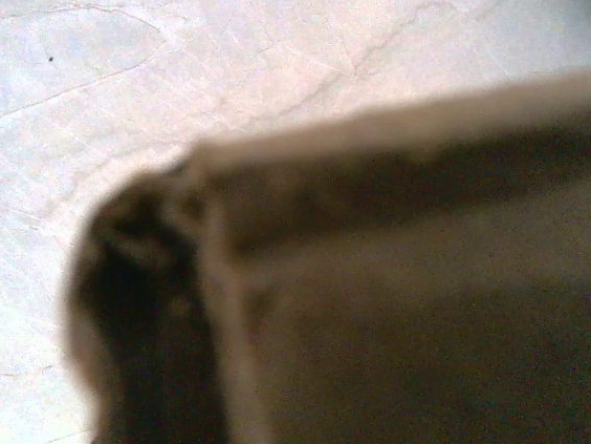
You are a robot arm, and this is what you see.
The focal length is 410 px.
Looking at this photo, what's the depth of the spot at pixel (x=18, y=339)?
~24.6 centimeters.
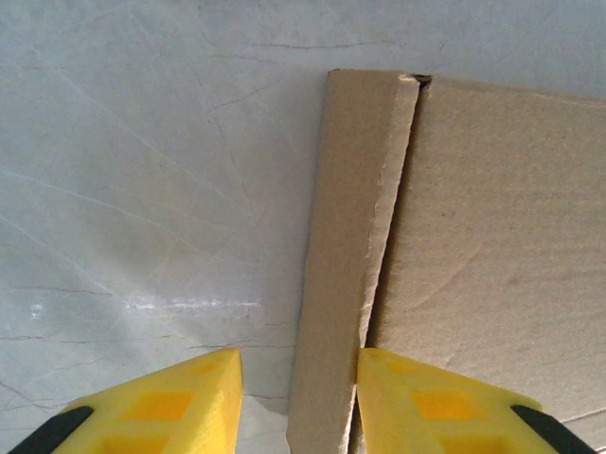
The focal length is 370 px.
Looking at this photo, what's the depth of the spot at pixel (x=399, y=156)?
~8.3 centimeters.
